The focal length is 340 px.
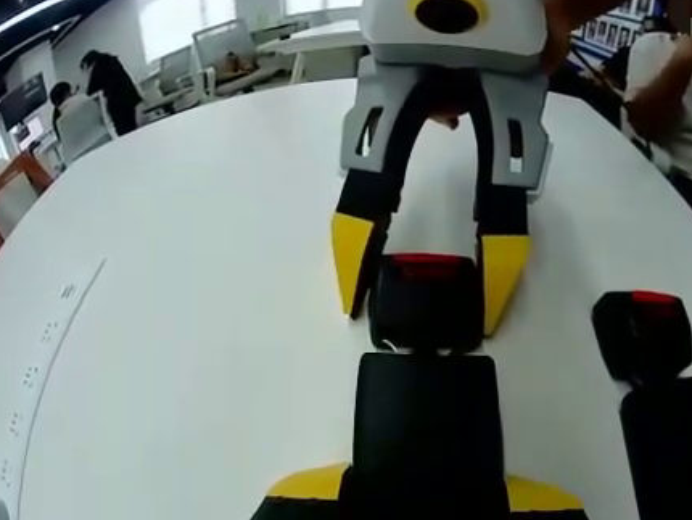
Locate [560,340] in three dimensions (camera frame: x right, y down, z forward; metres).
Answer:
(0.106, 0.038, 0.143)

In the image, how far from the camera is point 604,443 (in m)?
0.100

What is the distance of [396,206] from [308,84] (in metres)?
0.498

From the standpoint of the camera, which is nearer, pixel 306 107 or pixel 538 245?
pixel 538 245

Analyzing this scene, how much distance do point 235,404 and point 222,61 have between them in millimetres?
2483

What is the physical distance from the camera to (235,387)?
0.499 feet

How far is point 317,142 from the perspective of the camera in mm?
343

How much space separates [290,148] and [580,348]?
312 millimetres

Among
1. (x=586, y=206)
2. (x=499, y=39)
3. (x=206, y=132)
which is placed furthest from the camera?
(x=206, y=132)

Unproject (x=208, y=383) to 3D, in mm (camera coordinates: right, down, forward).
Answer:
(-72, 58, 155)

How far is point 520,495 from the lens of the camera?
0.073 m

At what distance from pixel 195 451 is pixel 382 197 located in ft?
0.487

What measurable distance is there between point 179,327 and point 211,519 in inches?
4.36

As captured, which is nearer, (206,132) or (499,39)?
(499,39)

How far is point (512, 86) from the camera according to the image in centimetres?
13.7

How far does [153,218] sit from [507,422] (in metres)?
0.325

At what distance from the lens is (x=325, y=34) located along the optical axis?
1552 mm

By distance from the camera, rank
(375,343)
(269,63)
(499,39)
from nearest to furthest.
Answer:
1. (499,39)
2. (375,343)
3. (269,63)

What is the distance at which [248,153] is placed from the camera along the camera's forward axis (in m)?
0.350

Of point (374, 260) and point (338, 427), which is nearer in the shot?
point (338, 427)

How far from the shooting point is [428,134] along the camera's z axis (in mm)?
332

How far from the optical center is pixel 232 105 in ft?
1.792

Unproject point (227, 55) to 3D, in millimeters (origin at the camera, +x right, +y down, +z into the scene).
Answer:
(-883, -1427, 1975)
